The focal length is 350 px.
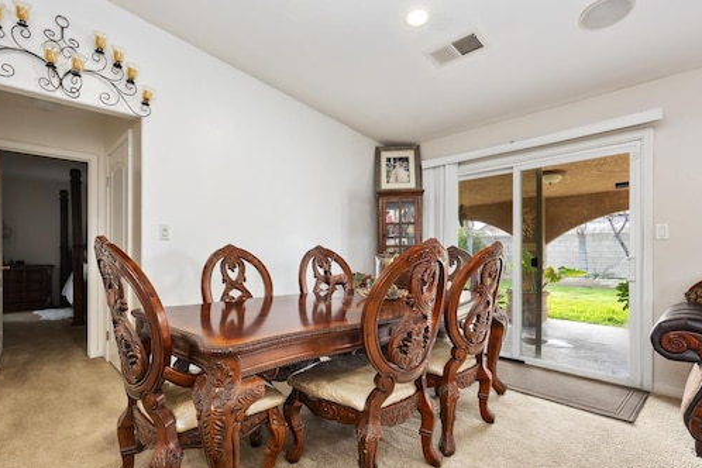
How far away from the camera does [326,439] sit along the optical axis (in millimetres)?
1881

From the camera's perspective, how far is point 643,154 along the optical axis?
9.76 feet

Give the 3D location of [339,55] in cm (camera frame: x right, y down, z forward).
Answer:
(-11, -134, 275)

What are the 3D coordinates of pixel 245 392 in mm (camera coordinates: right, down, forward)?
(-347, 518, 1085)

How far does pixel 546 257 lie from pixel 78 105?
3.98 m

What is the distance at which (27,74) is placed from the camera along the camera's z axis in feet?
6.35

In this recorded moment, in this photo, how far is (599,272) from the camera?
327 centimetres

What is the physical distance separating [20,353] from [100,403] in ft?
6.14

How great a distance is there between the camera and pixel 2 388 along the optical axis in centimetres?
231

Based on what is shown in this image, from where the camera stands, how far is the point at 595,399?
2.62m

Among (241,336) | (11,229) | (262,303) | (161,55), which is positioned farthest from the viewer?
(11,229)

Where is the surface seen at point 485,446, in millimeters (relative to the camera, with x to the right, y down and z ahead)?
(710, 1147, 1897)

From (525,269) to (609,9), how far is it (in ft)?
7.01

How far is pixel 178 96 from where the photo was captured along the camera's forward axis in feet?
8.62

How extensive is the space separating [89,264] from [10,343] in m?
1.53

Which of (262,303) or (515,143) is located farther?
(515,143)

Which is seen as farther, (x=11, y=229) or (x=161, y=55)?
(x=11, y=229)

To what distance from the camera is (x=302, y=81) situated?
10.3 ft

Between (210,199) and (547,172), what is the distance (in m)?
3.05

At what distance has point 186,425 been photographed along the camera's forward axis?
1.17 meters

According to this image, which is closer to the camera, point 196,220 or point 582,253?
point 196,220

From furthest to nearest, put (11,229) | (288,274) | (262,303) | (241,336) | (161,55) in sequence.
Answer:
1. (11,229)
2. (288,274)
3. (161,55)
4. (262,303)
5. (241,336)

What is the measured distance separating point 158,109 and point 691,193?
153 inches
